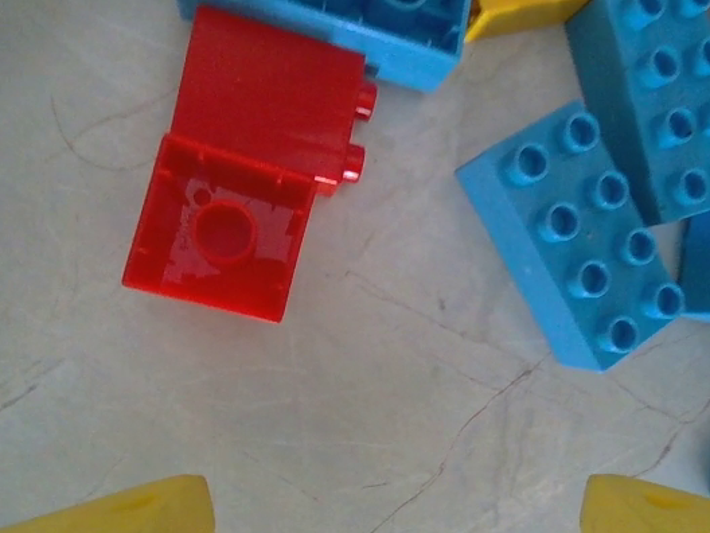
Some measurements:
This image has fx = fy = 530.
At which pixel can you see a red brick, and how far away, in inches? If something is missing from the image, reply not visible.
(246, 127), 4.5 inches
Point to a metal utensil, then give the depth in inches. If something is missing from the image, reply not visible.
not visible
